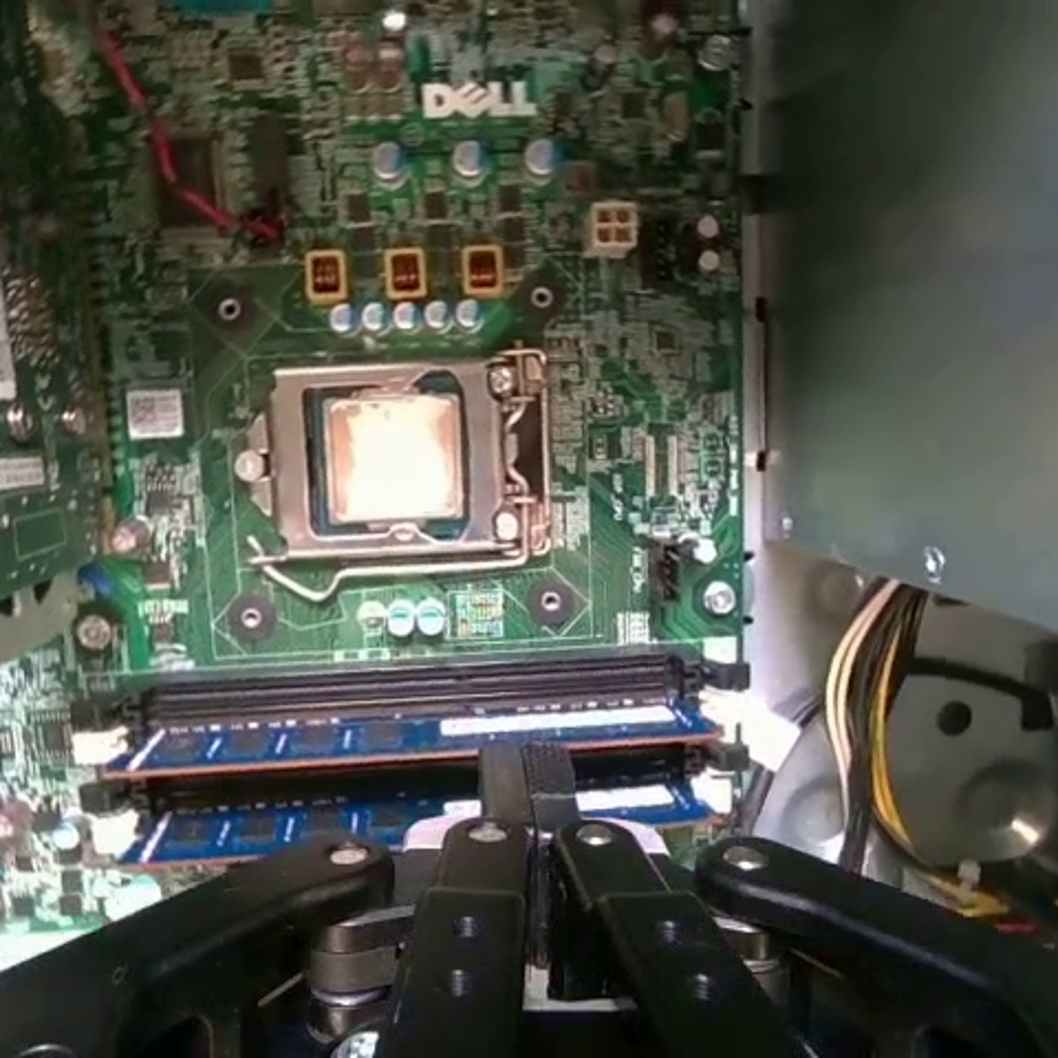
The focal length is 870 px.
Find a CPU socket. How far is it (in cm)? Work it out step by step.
Location: (411, 463)
Edges: (249, 486), (548, 463)
Size in pixels = sqrt((548 - 249)**2 + (486 - 463)**2) = 300 px
Physical size ~ 7.3 cm
Distance from the camera = focal length * physical size / size in pixels = 870 * 7.3 / 300 = 21.2 cm
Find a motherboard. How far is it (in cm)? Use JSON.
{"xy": [292, 386], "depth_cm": 20.7}
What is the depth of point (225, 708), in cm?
21.6
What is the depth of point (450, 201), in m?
0.208
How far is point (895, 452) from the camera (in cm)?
16.7
